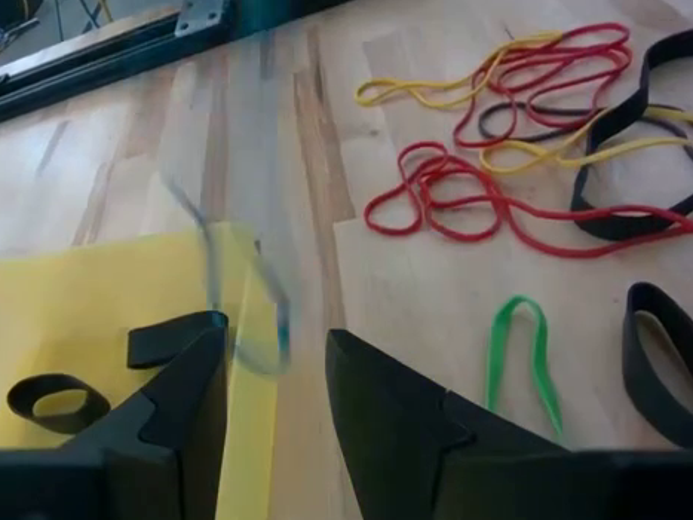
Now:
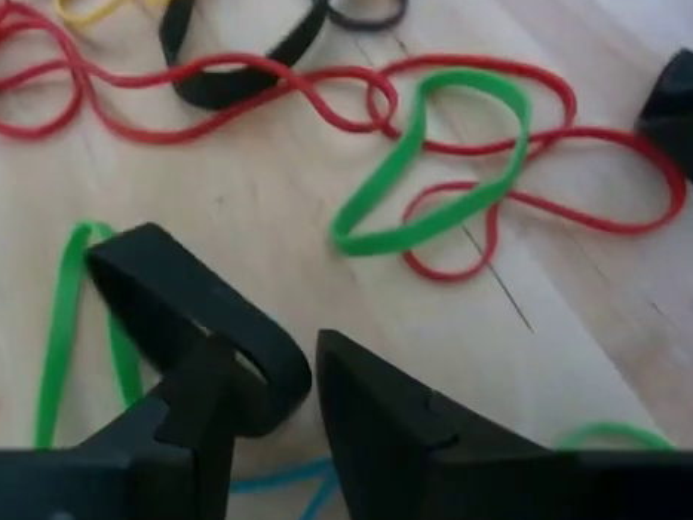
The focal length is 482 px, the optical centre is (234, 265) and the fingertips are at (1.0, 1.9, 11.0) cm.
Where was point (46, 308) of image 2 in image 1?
[483, 344]
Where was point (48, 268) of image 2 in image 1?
[484, 321]
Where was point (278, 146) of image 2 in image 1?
[667, 270]
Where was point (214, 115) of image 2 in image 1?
[611, 243]
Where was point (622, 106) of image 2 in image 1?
out of view
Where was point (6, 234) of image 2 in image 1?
[452, 295]
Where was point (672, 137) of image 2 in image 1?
out of view
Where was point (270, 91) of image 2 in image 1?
[664, 232]
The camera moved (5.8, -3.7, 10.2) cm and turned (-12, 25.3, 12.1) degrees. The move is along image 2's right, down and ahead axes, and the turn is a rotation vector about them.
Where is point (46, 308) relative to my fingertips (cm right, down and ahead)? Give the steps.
Match in image 1: (483, 344)
Lens distortion: small
With the camera's turn undone = (483, 344) rotated by (12, -25.3, -12.1) degrees = (251, 212)
Disparity in x = 251 − 46 = 205 px
Pixels from centre = 251 − 234 = 17 px
Depth = (focal length × move right − pixels from centre × move ahead) ÷ disparity = (482 × 5.8 − 17 × 10.2) ÷ 205 = (2795.6 − 173.4) ÷ 205 = 2622.2 ÷ 205 = 12.8 cm
Right of the camera = (x − centre x) × depth ÷ focal length = (46 − 234) × 12.8 ÷ 482 = -5.0 cm
Down from the camera = (y − centre y) × depth ÷ focal length = (308 − 265) × 12.8 ÷ 482 = 1.1 cm
Offset = (right, down, depth) − fingertips = (-5.0, 1.1, 12.8) − (1.0, 1.9, 11.0) = (-6.0, -0.8, 1.8) cm
Is that point where the fingertips would close? no
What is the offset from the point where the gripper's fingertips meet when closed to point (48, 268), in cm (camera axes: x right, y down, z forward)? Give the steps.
Match in image 1: (484, 321)
Lens distortion: small
With the camera's turn undone = (484, 321) rotated by (12, -25.3, -12.1) degrees = (248, 191)
Disparity in x = 248 − 48 = 200 px
Pixels from centre = 248 − 234 = 14 px
Depth = (focal length × move right − pixels from centre × move ahead) ÷ disparity = (482 × 5.8 − 14 × 10.2) ÷ 200 = (2795.6 − 142.8) ÷ 200 = 2652.8 ÷ 200 = 13.3 cm
Right of the camera = (x − centre x) × depth ÷ focal length = (48 − 234) × 13.3 ÷ 482 = -5.1 cm
Down from the camera = (y − centre y) × depth ÷ focal length = (268 − 265) × 13.3 ÷ 482 = 0.1 cm
Offset = (right, down, depth) − fingertips = (-5.1, 0.1, 13.3) − (1.0, 1.9, 11.0) = (-6.1, -1.8, 2.3) cm
Is that point where the fingertips would close? no
